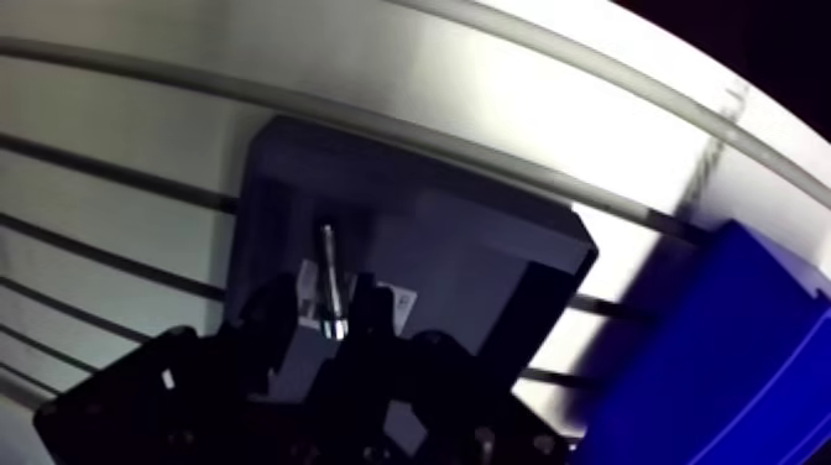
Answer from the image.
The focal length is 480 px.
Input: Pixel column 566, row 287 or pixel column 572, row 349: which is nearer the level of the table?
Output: Pixel column 572, row 349 is lower.
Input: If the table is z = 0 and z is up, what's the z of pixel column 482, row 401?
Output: It's 0.096 meters up.
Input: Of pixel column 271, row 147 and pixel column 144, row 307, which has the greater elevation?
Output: Pixel column 271, row 147 is higher.
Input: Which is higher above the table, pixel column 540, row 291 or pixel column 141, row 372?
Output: Pixel column 141, row 372 is higher.
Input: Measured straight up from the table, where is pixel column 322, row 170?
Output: Its height is 0.029 meters.
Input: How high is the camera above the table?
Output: The camera is at 0.168 meters.
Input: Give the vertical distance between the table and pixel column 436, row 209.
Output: It's 0.030 meters up.
